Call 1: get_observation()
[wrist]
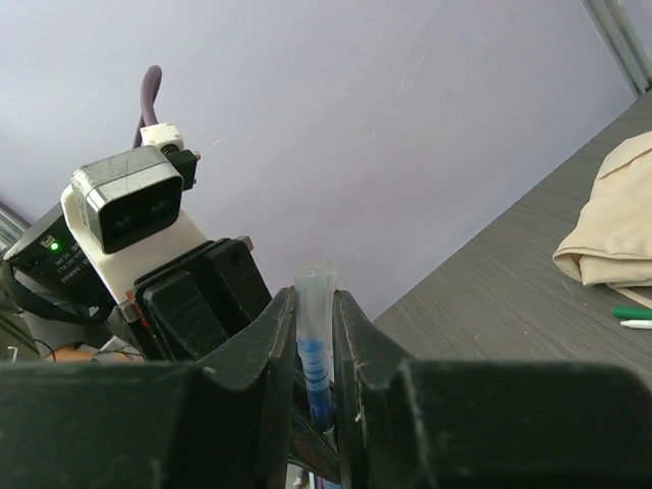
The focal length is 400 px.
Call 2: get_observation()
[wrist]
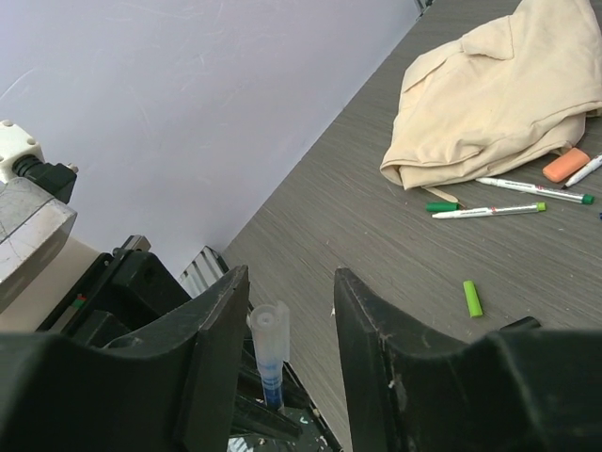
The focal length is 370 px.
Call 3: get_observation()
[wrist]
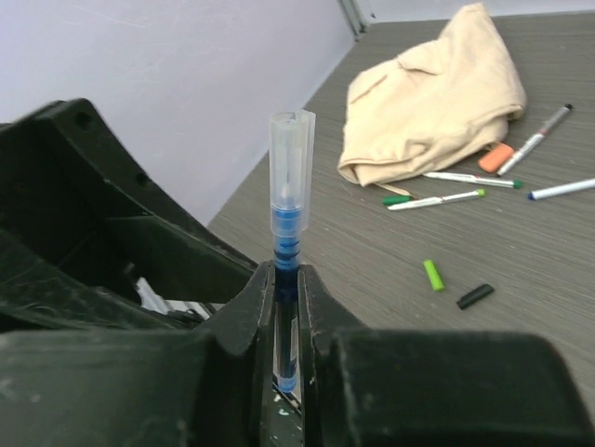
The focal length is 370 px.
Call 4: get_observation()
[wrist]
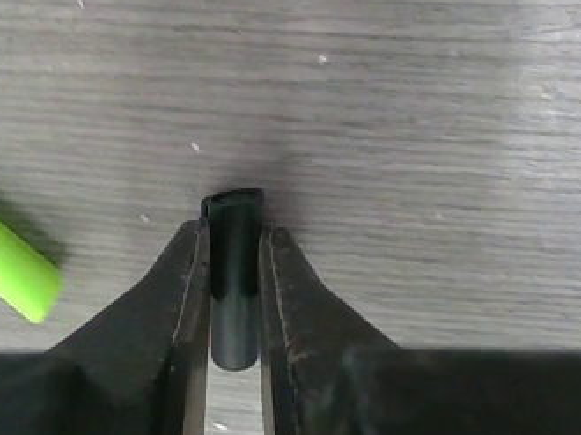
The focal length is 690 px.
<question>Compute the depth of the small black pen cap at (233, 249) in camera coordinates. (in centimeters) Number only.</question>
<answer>14.3</answer>
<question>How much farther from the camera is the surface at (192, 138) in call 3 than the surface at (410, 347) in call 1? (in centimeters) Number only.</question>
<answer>11.8</answer>
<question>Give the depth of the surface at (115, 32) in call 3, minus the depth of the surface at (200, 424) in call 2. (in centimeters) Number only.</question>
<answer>52.8</answer>
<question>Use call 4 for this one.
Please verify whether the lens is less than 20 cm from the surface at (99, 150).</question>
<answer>yes</answer>
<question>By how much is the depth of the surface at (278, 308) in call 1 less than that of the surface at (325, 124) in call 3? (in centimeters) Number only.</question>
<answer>61.6</answer>
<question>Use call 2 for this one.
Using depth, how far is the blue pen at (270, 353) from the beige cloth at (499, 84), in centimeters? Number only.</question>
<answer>50.9</answer>
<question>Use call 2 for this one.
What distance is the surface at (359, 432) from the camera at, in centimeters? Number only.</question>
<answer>8.8</answer>
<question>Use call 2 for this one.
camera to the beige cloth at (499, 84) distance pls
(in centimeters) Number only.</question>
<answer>49.0</answer>
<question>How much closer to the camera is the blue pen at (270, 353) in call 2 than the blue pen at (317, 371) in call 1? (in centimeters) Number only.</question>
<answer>2.2</answer>
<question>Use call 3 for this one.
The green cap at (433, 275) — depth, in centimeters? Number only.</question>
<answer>44.6</answer>
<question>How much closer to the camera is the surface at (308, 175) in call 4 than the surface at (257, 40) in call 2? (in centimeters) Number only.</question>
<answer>54.2</answer>
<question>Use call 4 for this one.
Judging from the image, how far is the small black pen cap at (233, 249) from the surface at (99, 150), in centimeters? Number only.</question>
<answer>3.7</answer>
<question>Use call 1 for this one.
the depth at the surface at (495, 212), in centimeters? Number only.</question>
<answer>80.0</answer>
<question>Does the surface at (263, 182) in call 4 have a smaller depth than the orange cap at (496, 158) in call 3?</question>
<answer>yes</answer>
